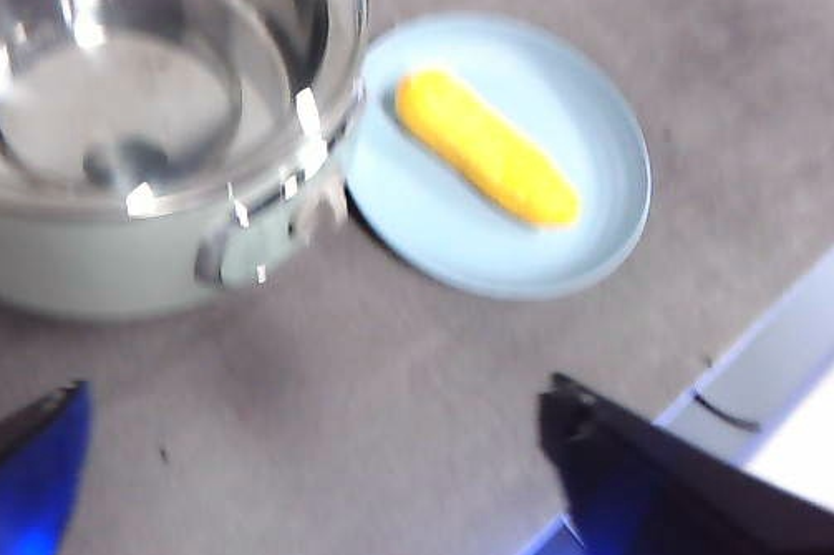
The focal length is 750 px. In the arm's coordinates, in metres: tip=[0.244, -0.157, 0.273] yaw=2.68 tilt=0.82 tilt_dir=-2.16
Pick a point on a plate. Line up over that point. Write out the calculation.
Plate: pixel (428, 214)
Going straight down, the gripper lands at: (245, 543)
Error right in the picture ≈ 0.103 m
Error up in the picture ≈ 0.185 m
Picture right, in the arm's axes = (cos(yaw), sin(yaw)) = (cos(2.68), sin(2.68)) = (-0.895, 0.445)
Picture up, in the arm's axes = (-sin(yaw), cos(yaw)) = (-0.445, -0.895)
Move = error right × picture right + error up × picture up = 0.103 × (-0.895, 0.445) + 0.185 × (-0.445, -0.895) = (-0.175, -0.120) m
New position = tip + move = (0.244, -0.157) + (-0.175, -0.120) = (0.069, -0.277) m
Length of the move = √((-0.175)² + (-0.120)²) = 0.212 m
Lined up to begin with (within 0.02 m)? 0.212 ≥ 0.02, so no
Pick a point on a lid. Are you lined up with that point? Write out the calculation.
Lid: pixel (75, 32)
Going straight down, the gripper lands at: (245, 543)
Error right in the picture ≈ -0.107 m
Error up in the picture ≈ 0.263 m
Picture right, in the arm's axes = (cos(yaw), sin(yaw)) = (cos(2.68), sin(2.68)) = (-0.895, 0.445)
Picture up, in the arm's axes = (-sin(yaw), cos(yaw)) = (-0.445, -0.895)
Move = error right × picture right + error up × picture up = -0.107 × (-0.895, 0.445) + 0.263 × (-0.445, -0.895) = (-0.021, -0.283) m
New position = tip + move = (0.244, -0.157) + (-0.021, -0.283) = (0.223, -0.440) m
Length of the move = √((-0.021)² + (-0.283)²) = 0.284 m
Lined up (within 0.02 m)? 0.284 ≥ 0.02, so no
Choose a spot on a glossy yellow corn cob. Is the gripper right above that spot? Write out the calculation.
Glossy yellow corn cob: pixel (468, 133)
Going straight down, the gripper lands at: (245, 543)
Error right in the picture ≈ 0.125 m
Error up in the picture ≈ 0.230 m
Picture right, in the arm's axes = (cos(yaw), sin(yaw)) = (cos(2.68), sin(2.68)) = (-0.895, 0.445)
Picture up, in the arm's axes = (-sin(yaw), cos(yaw)) = (-0.445, -0.895)
Move = error right × picture right + error up × picture up = 0.125 × (-0.895, 0.445) + 0.230 × (-0.445, -0.895) = (-0.214, -0.150) m
New position = tip + move = (0.244, -0.157) + (-0.214, -0.150) = (0.030, -0.307) m
Length of the move = √((-0.214)² + (-0.150)²) = 0.261 m
Lined up (within 0.02 m)? 0.261 ≥ 0.02, so no
